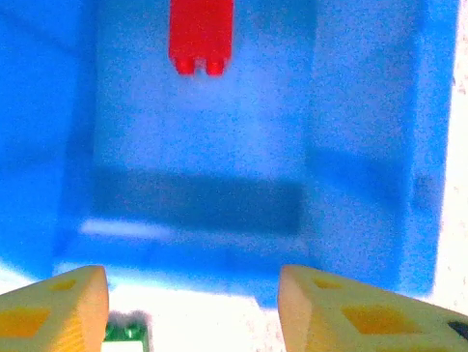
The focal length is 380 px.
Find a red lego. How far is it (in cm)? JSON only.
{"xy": [201, 5], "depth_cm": 18.3}
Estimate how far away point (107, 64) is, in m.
0.223
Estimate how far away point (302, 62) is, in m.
0.217
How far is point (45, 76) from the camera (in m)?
0.158
